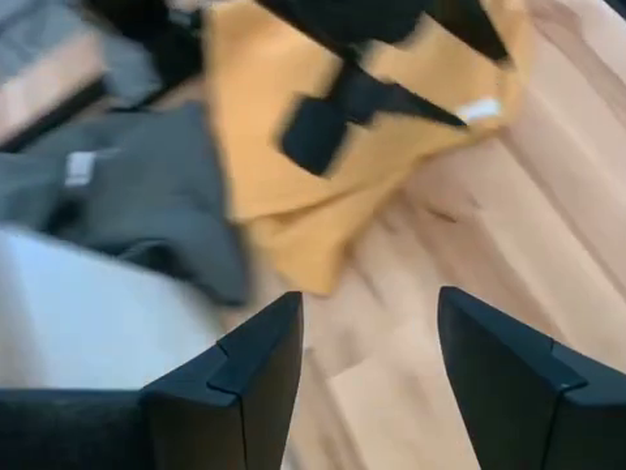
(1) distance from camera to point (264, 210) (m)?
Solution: approximately 0.37 meters
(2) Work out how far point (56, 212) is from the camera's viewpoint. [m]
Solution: approximately 0.42 meters
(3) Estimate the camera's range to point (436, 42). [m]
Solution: approximately 0.34 meters
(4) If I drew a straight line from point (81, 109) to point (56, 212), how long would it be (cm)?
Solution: approximately 16 centimeters
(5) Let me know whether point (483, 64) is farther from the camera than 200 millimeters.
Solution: yes
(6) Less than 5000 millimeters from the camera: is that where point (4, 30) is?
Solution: yes
